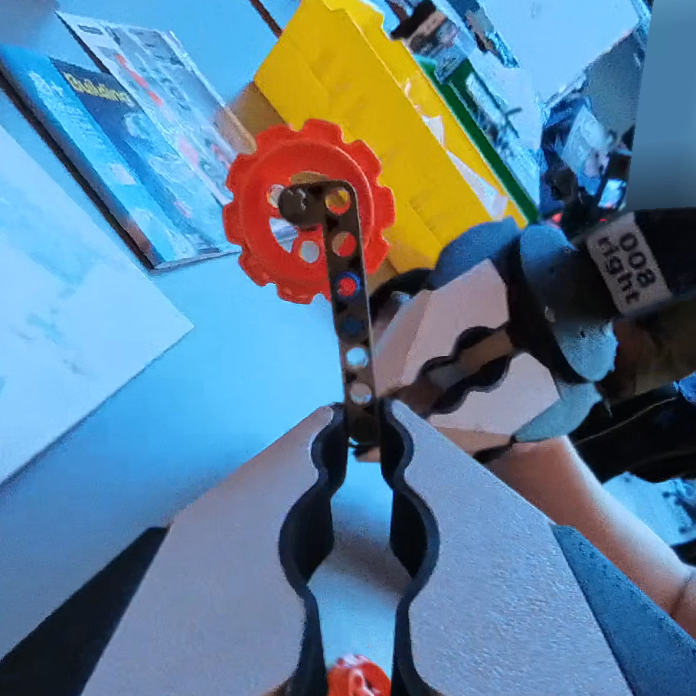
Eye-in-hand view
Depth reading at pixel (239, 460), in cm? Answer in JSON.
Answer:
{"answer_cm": 28.6}
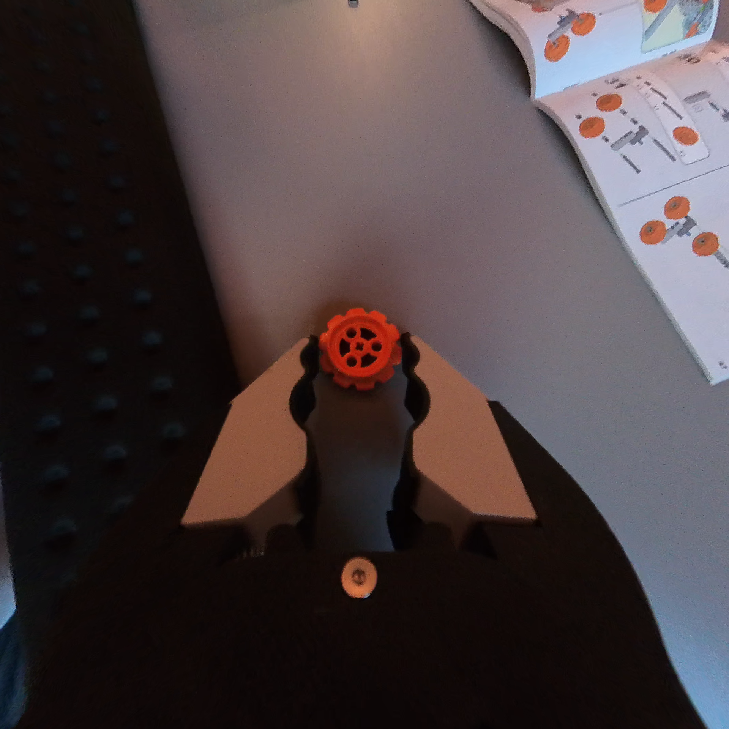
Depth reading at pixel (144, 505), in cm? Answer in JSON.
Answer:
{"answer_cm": 6.5}
